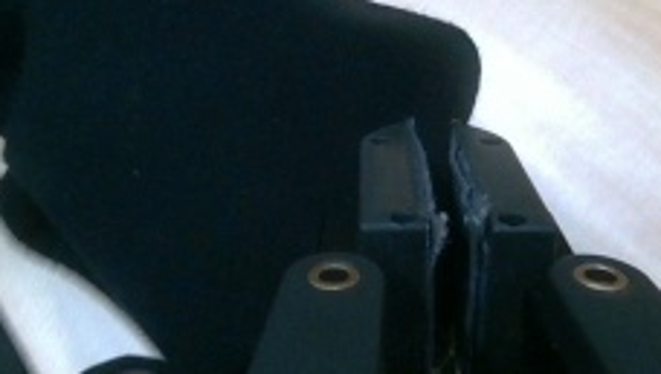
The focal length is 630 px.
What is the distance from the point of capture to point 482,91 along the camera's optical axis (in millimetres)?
230

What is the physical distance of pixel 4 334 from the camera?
239 mm

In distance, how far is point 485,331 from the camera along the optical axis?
0.08 meters

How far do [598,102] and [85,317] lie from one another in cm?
19.3

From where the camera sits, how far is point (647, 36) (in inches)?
8.96

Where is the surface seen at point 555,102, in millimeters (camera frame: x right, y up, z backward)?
(82, 31, -223)

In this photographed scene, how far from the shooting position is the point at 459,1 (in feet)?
0.82

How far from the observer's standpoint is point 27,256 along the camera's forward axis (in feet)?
0.76

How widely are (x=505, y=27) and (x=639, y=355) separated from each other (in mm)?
203

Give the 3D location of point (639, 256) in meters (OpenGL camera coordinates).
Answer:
(0.098, -0.022, -0.195)

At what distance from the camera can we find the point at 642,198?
203 millimetres

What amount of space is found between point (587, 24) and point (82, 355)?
21.5 centimetres

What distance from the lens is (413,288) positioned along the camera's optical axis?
0.248 ft

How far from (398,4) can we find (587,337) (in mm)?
212

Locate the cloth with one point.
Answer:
[189,65]
